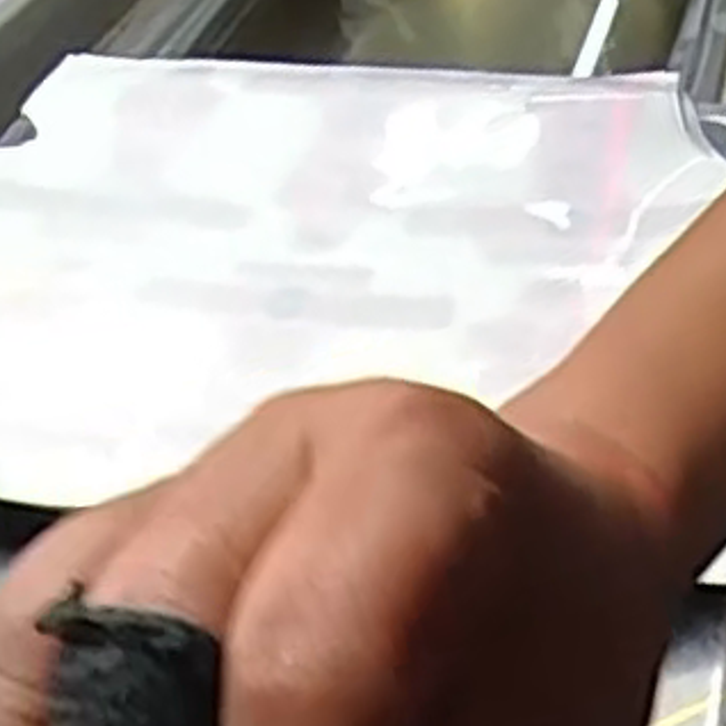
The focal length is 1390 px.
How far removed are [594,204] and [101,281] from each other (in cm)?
22.1

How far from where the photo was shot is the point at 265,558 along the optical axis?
0.572ft

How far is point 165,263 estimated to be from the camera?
62.1cm

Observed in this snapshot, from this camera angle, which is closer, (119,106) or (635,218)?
(635,218)

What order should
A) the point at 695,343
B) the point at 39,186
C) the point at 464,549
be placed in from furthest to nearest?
1. the point at 39,186
2. the point at 695,343
3. the point at 464,549

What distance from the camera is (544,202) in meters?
0.614

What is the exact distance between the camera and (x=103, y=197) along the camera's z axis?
67.0cm

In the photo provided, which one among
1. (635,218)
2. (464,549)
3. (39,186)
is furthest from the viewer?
(39,186)

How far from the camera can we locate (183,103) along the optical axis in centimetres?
71.1

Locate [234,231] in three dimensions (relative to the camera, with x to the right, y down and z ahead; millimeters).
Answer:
(-59, -60, 632)

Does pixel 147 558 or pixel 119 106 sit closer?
pixel 147 558

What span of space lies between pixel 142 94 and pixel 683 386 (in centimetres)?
49.6

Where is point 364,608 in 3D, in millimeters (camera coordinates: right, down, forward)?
(0, 28, 164)

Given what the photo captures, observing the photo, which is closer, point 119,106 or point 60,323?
point 60,323

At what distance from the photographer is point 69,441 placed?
1.766 ft

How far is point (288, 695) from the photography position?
0.518ft

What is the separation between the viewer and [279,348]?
57.7 cm

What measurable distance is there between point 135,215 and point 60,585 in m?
0.488

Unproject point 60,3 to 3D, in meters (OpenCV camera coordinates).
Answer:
(-0.191, -0.225, 0.850)

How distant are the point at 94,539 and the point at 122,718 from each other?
0.103ft

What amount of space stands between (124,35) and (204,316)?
405 mm

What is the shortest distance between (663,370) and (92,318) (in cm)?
34.9

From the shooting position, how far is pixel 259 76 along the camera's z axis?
721 mm
